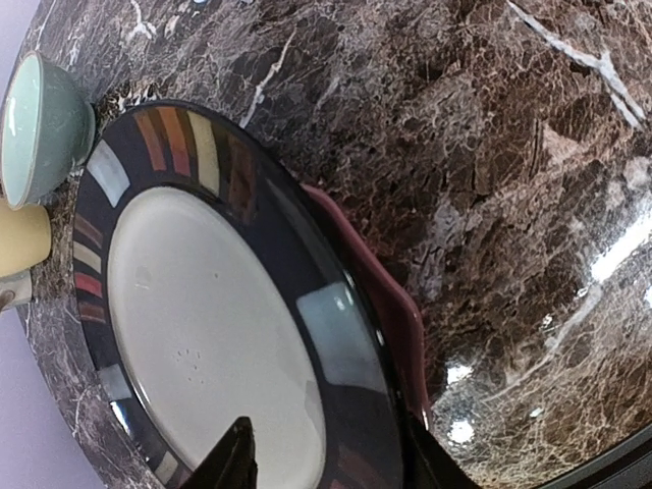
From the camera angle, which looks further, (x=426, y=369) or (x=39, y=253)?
(x=39, y=253)

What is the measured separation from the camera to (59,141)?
0.595 feet

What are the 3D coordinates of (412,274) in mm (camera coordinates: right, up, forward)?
(37, -11, 134)

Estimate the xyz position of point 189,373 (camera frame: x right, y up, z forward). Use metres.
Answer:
(-0.067, -0.067, 0.168)

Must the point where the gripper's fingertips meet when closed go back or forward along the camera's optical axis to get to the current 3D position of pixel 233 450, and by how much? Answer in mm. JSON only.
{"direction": "back", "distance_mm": 20}

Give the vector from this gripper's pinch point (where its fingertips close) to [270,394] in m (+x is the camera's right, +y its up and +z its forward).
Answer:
(-0.023, -0.010, 0.048)

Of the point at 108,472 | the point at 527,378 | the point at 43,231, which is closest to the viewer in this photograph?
the point at 527,378

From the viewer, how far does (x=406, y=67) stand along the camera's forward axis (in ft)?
0.409

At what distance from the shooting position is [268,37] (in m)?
0.150

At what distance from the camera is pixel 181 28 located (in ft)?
0.577

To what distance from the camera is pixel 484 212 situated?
0.391 ft

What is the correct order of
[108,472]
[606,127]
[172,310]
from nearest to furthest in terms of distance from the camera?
[606,127] → [172,310] → [108,472]

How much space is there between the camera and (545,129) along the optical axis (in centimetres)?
10.4

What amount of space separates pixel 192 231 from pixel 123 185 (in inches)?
1.92

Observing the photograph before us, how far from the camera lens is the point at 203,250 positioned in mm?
144

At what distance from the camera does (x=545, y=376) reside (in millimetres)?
112

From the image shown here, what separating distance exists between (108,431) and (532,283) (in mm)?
390

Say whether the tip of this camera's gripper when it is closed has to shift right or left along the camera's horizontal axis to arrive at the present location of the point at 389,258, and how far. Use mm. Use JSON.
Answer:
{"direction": "right", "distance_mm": 26}

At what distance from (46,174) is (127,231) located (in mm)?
94

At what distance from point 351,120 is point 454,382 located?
0.117m

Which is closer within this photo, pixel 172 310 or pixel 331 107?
pixel 331 107

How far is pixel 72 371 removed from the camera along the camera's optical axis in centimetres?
30.4

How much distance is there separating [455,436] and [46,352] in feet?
1.538

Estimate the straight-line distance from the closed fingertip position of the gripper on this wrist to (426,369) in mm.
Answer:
61

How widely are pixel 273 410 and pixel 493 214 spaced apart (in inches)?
4.76

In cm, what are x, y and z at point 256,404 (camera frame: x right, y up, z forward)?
(-2.8, -7.3, 14.7)
